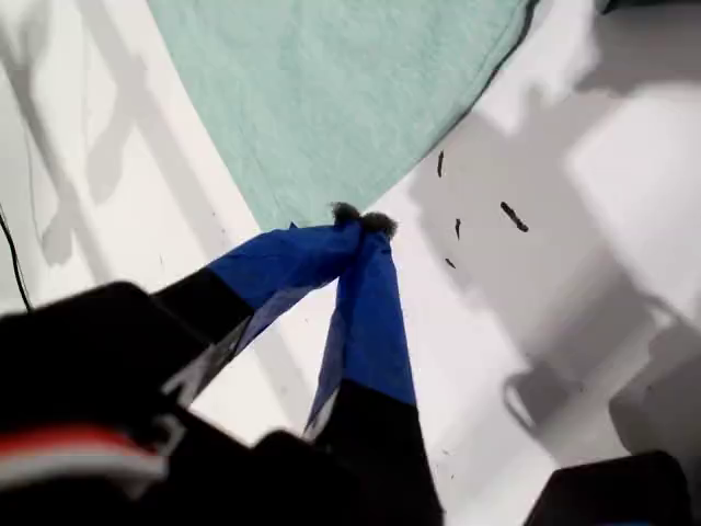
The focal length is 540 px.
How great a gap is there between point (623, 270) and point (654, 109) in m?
0.062

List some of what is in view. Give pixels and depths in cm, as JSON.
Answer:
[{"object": "tshirt", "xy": [351, 99], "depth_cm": 26.9}]

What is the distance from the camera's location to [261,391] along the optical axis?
14.11 inches

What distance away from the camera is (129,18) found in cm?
36.7

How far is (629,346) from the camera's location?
0.221 m

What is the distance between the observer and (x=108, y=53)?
38.8 cm

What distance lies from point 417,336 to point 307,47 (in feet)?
0.524

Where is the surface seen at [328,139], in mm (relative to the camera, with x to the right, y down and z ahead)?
(-10, -65, 282)

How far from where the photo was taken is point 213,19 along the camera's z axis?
31.5cm

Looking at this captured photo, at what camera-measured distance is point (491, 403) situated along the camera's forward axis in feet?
0.857

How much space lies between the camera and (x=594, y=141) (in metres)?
0.211

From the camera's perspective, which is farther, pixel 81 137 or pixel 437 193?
pixel 81 137

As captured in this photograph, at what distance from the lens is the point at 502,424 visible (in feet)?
0.853

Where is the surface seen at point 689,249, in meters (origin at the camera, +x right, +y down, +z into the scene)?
(0.127, -0.005, 0.201)

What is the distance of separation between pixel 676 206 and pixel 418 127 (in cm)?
11.0

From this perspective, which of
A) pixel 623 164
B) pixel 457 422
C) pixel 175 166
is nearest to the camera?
pixel 623 164

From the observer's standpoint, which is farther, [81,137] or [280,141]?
[81,137]

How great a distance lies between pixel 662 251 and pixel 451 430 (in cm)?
13.2
